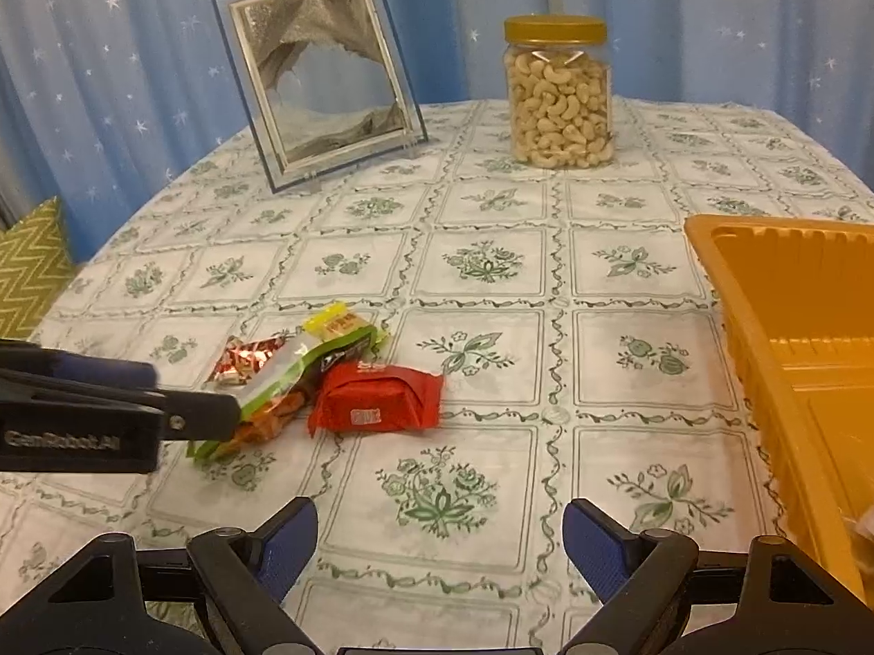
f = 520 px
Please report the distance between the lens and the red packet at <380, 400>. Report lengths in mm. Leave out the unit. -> 228
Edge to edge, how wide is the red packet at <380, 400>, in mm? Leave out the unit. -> 30
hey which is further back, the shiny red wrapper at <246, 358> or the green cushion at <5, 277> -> green cushion
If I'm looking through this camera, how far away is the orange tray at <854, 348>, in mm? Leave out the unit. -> 227
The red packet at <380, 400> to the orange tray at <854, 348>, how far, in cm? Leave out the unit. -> 26.7
